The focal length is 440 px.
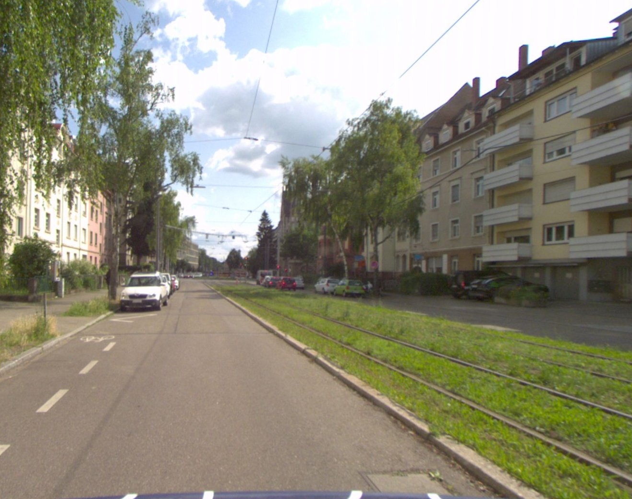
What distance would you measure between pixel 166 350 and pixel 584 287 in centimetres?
2936

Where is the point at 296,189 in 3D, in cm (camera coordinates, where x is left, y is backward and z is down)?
(257, -4355, -575)

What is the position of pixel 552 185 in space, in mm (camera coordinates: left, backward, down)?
(-14843, -34497, -4127)

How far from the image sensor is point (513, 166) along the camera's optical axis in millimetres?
36200

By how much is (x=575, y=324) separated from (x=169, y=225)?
44.7 meters

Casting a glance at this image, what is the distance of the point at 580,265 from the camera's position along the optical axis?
31770 mm

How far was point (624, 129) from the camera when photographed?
2860 cm

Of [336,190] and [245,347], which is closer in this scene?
[245,347]

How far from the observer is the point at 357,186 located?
38.5 meters

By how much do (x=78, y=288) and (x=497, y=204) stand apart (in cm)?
3234

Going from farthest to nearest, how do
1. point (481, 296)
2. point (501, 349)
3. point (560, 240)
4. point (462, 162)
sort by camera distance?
1. point (462, 162)
2. point (560, 240)
3. point (481, 296)
4. point (501, 349)

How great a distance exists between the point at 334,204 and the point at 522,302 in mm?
19205

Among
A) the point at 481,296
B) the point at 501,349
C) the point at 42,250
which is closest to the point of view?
the point at 501,349

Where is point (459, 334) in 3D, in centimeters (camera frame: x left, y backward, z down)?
(-356, -1299, 233)

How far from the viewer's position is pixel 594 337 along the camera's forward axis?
1534 centimetres

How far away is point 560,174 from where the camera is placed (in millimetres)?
33748

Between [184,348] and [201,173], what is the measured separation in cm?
1426

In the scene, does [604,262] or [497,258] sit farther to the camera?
[497,258]

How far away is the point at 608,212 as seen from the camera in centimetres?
3183

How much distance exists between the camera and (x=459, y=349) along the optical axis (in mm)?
9838

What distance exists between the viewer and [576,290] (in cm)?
3248

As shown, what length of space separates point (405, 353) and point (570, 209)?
27701 millimetres

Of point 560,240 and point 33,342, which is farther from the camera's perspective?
point 560,240
